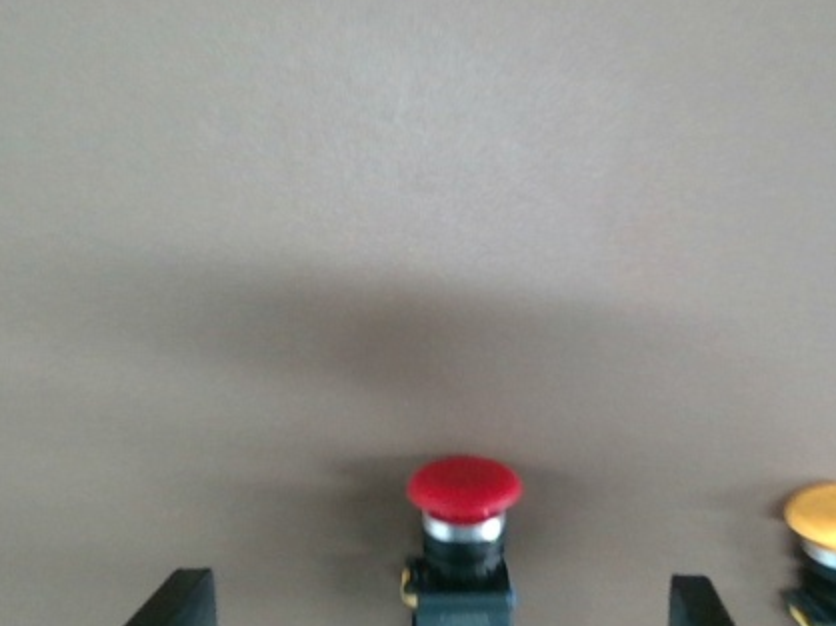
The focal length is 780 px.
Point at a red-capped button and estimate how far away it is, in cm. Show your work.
Pixel: (463, 491)
Edges: (409, 491), (521, 491)
Apparent size = 521 − 409 = 112 px
Real size ≈ 3.8 cm
Depth = focal length × real size / apparent size = 780 × 3.8 / 112 = 26.5 cm
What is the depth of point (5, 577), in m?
0.277
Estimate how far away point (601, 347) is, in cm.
28.4
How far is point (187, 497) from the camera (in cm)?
27.9
